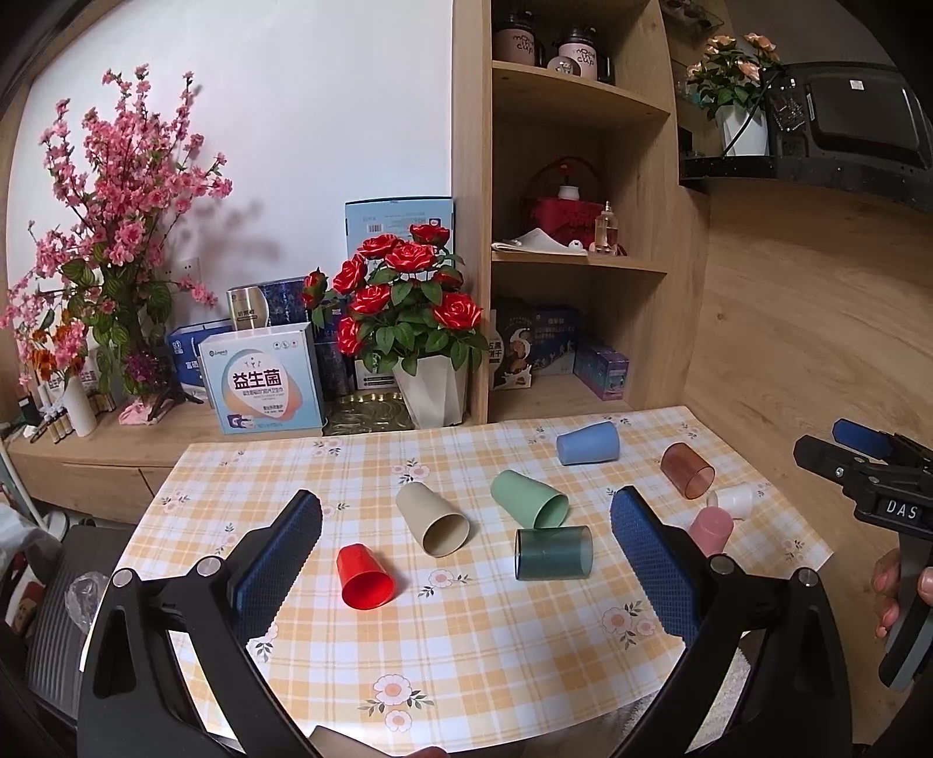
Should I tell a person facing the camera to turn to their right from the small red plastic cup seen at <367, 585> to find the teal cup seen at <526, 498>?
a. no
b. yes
a
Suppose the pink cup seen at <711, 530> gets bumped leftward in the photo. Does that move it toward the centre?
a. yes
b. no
a
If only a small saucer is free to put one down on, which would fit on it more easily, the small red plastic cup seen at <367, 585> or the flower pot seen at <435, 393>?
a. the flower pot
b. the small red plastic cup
b
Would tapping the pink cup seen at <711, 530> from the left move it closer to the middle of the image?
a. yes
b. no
b
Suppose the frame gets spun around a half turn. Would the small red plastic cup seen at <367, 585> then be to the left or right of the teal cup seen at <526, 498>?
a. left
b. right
b
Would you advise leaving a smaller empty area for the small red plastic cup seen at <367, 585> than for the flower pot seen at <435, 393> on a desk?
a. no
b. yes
b
